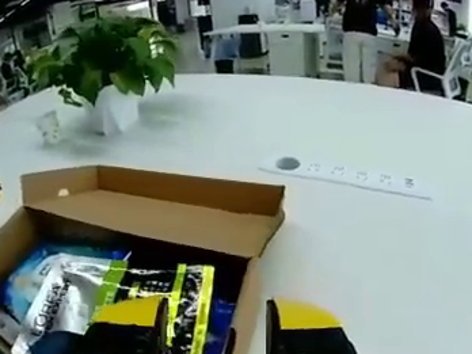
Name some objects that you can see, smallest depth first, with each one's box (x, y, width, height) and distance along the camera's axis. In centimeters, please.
blue plastic package: [1, 241, 128, 82]; 24.7 cm
white power strip: [259, 156, 174, 43]; 44.6 cm
green potted plant: [31, 16, 145, 118]; 56.3 cm

